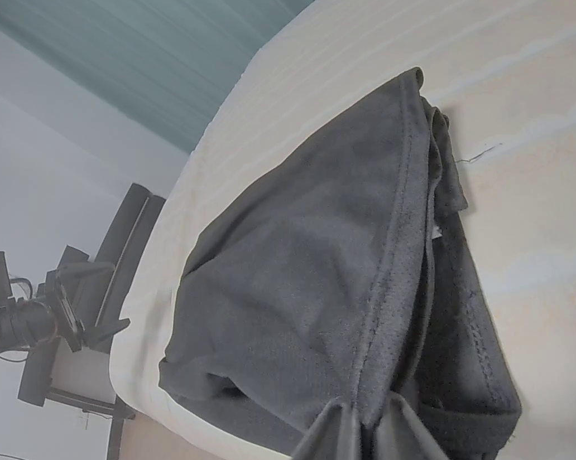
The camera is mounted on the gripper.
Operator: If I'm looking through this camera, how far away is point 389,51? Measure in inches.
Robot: 10.6 inches
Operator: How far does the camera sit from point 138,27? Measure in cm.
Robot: 158.5 centimetres
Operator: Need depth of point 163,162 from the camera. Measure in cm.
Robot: 233.2 centimetres
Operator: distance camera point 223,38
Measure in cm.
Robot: 160.2 centimetres
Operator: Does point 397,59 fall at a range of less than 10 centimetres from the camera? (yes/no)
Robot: No
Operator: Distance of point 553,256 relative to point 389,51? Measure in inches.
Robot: 11.0 inches
